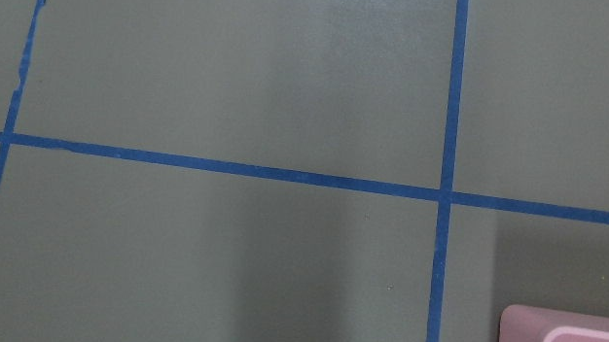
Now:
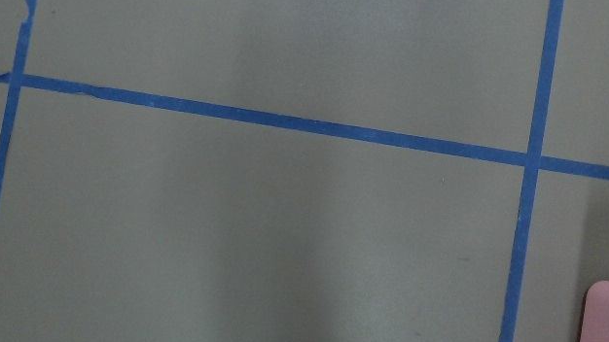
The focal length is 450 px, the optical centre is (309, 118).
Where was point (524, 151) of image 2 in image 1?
[437, 187]
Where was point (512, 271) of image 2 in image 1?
[432, 297]
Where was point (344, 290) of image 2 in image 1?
[283, 318]
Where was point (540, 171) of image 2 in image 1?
[452, 205]
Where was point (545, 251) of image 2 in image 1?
[460, 278]
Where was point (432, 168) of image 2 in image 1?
[358, 205]
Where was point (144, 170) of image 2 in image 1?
[110, 213]
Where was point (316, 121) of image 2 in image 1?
[257, 167]
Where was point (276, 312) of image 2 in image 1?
[222, 340]
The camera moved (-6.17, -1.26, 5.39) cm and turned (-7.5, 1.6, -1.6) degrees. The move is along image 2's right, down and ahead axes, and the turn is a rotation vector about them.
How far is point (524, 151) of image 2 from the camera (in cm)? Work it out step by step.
In image 1: (437, 187)
Lens distortion: small
Without the rotation = (437, 187) rotated by (7.5, -1.6, 1.6) degrees = (421, 131)
Shift in x = 421 - 524 = -103 px
Pixels from centre = 421 - 309 = 112 px
Depth = (focal length · move right - pixels from centre · move ahead) / shift = (450 · (-6.17) - 112 · 5.39) / (-103) = (-2776.5 - 603.68) / (-103) = -3380.18 / (-103) = 32.8 cm
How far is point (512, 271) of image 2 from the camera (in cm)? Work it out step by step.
In image 1: (432, 297)
Lens distortion: small
Without the rotation = (432, 297) rotated by (7.5, -1.6, 1.6) degrees = (410, 234)
Shift in x = 410 - 512 = -102 px
Pixels from centre = 410 - 309 = 101 px
Depth = (focal length · move right - pixels from centre · move ahead) / shift = (450 · (-6.17) - 101 · 5.39) / (-102) = (-2776.5 - 544.39) / (-102) = -3320.89 / (-102) = 32.6 cm
